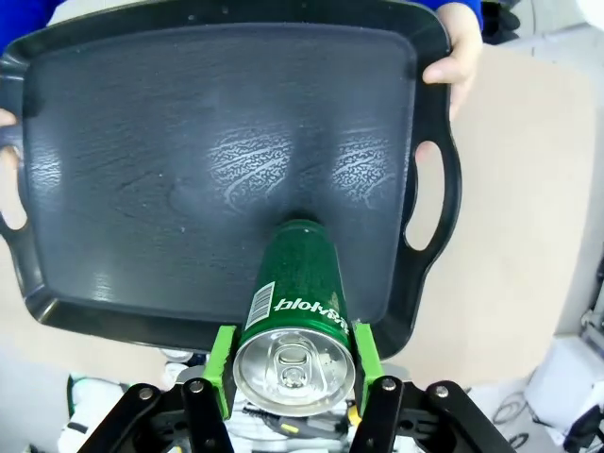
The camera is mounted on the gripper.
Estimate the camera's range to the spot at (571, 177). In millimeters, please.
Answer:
445mm
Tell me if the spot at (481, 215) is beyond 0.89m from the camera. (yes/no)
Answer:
No
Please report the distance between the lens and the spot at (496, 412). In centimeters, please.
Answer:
174.8cm
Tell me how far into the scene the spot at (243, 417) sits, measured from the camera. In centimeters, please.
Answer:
77.3cm
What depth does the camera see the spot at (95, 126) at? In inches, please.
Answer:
11.3in
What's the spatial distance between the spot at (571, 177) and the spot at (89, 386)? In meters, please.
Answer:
1.151m
